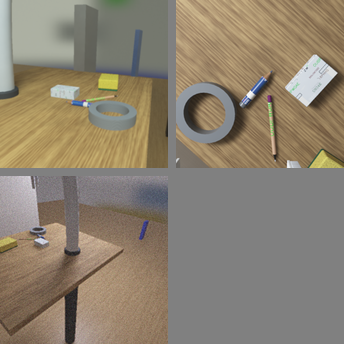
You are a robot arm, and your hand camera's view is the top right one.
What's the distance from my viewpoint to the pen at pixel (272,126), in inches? 16.9in.
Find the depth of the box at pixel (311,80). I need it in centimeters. 39.7cm.
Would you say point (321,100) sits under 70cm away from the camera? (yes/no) Yes.
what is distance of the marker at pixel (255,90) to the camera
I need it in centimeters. 41.6cm.
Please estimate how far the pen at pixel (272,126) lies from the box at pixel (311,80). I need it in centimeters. 10.9cm.
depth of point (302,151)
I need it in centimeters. 44.0cm.
